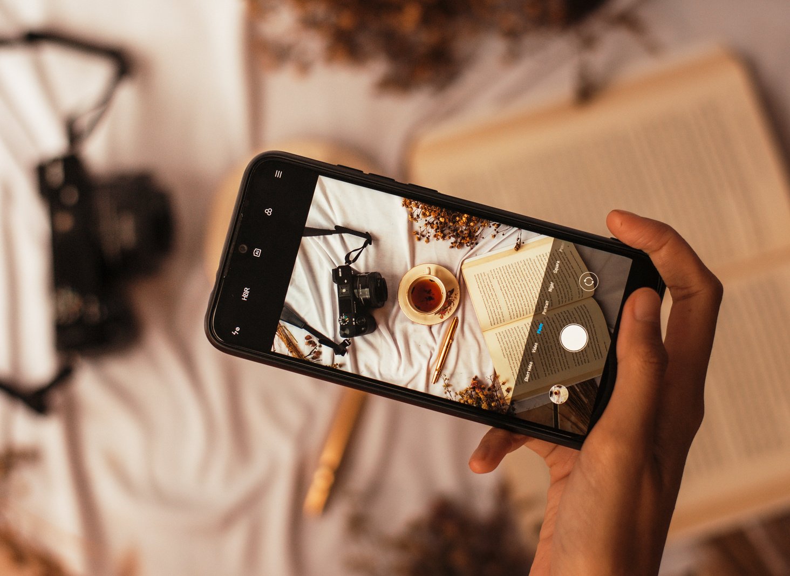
What would a ruler say the black smartphone at (x=423, y=296) is, lengthwise? Reply in plain English.

165 mm or so.

Guess how far the blurred camera at (x=101, y=248) is from the lens. Reply in plain English.

Looks like 405 mm.

Does the black smartphone at (x=423, y=296) have a width larger than 44 mm? Yes or no?

yes

If you stretched a string from the black smartphone at (x=423, y=296) straight to the blurred camera at (x=101, y=248), how long would it be? Reply in plain English.

Looks like 219 mm.

